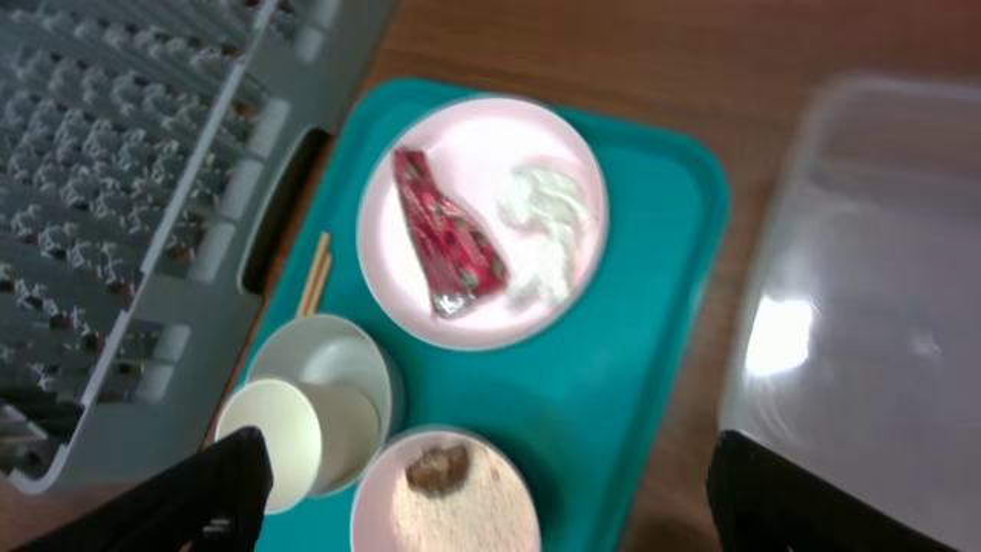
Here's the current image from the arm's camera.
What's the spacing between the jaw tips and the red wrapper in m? 0.252 m.
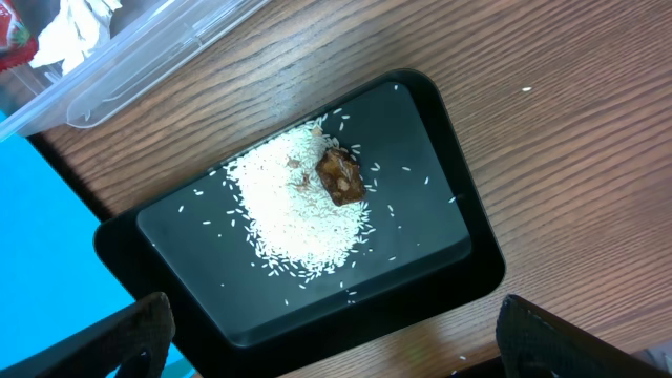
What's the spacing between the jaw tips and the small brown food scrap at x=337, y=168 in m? 0.162 m.
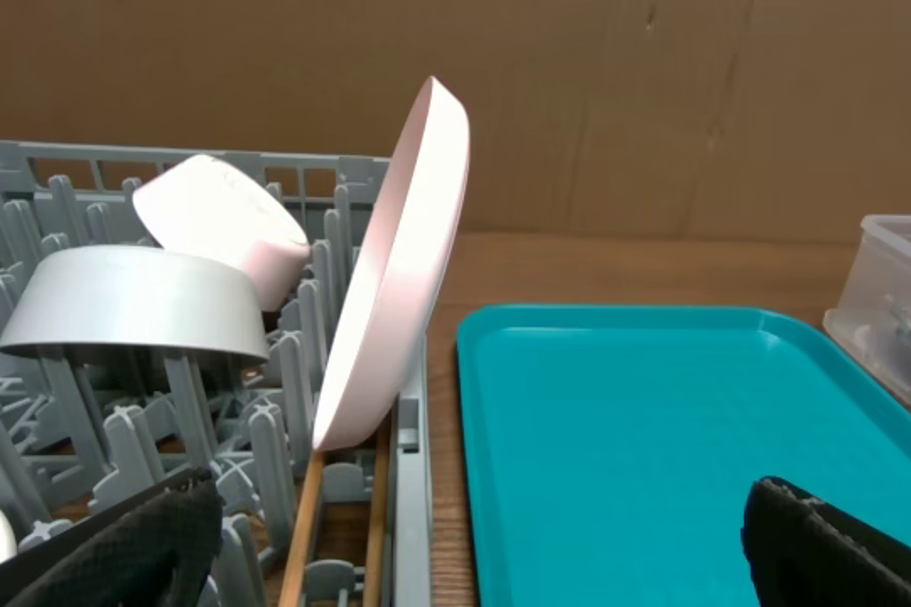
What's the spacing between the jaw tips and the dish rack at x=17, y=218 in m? 0.450 m.
